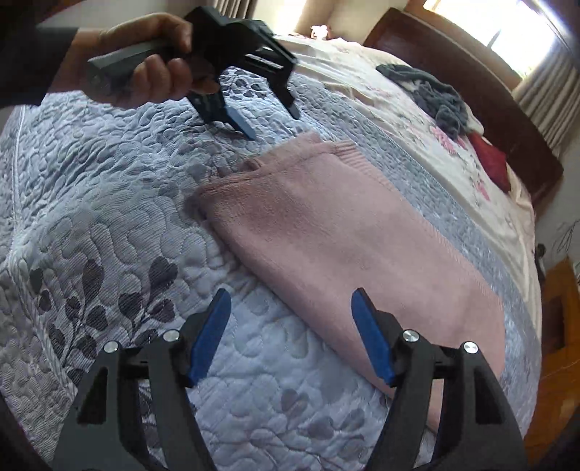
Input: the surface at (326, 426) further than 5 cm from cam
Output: yep
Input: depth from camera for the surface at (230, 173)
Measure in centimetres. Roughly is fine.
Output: Maybe 22 cm.
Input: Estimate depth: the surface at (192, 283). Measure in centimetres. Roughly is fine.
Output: Close to 15 cm.
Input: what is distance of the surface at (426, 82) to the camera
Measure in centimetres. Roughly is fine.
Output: About 78 cm from the camera.
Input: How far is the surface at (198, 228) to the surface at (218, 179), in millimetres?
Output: It's about 56 mm.
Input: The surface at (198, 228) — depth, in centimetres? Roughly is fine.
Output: Close to 17 cm.
